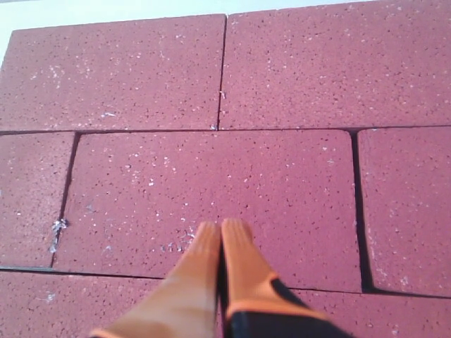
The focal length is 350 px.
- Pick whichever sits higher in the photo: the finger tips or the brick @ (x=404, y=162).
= the brick @ (x=404, y=162)
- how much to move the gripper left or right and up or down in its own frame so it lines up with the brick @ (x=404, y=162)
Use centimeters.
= right 13.3, then down 2.2
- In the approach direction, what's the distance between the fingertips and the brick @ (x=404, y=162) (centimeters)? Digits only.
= 13.3
